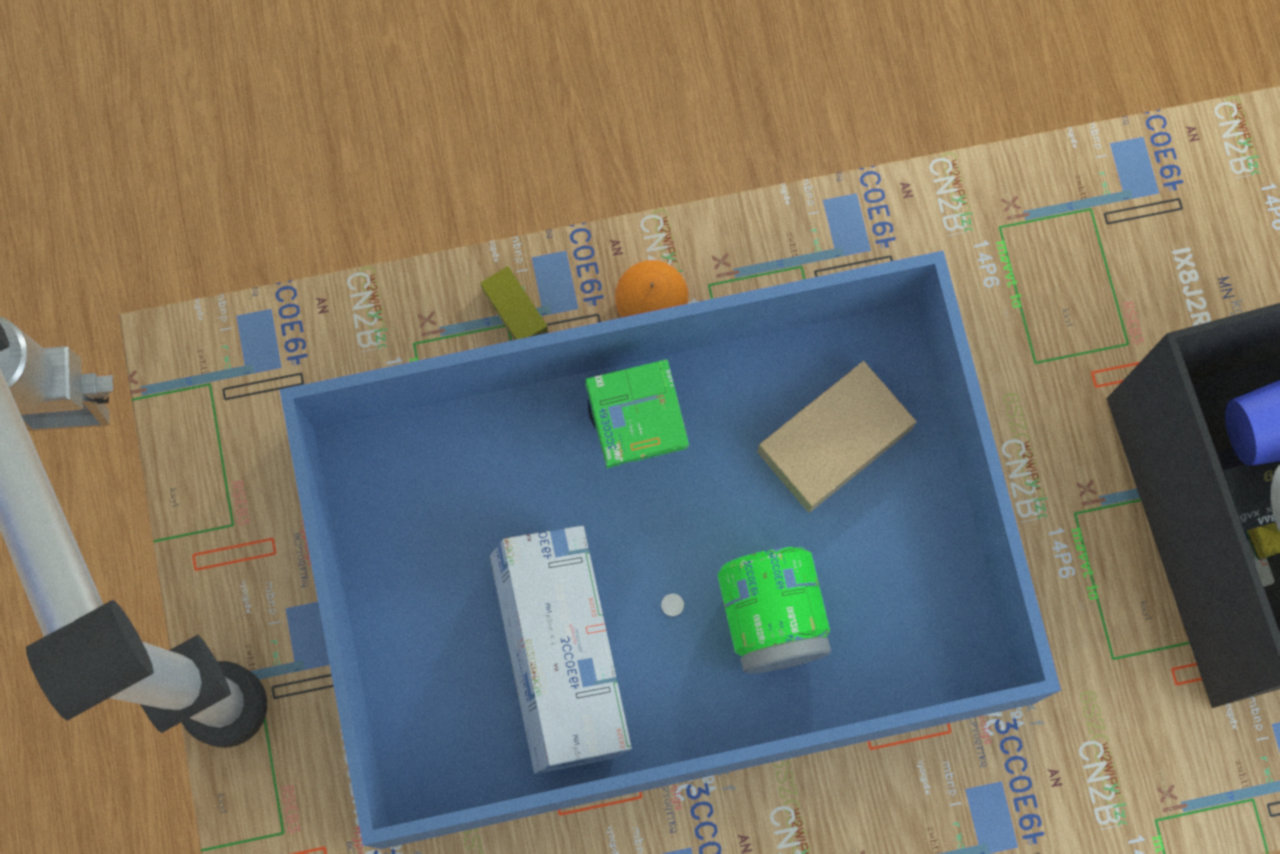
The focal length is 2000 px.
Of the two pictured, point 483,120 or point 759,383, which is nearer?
point 759,383

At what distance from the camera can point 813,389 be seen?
1874 millimetres

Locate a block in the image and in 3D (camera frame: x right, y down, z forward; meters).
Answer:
(513,305), at (-0.118, -0.114, 1.873)

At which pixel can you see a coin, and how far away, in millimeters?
[672, 605], 1825 millimeters

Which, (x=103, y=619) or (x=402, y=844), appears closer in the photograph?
(x=103, y=619)

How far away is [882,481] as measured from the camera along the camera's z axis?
1.854 m

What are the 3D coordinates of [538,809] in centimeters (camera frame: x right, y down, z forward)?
(-8.7, 32.7, 171.3)

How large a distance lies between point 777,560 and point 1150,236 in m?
0.501

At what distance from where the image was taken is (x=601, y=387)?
1772 millimetres

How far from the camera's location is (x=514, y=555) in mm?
1755

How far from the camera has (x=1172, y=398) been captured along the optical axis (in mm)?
1690

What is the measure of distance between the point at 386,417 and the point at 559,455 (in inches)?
6.52

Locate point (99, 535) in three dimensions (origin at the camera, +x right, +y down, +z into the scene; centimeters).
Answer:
(-71.3, 14.3, 264.3)

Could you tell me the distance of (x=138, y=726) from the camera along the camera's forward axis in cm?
258.5

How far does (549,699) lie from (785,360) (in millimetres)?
398

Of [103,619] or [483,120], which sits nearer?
[103,619]

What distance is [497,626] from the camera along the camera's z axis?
5.978ft

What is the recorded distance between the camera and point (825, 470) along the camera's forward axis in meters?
1.822

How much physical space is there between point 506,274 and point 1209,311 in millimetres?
666
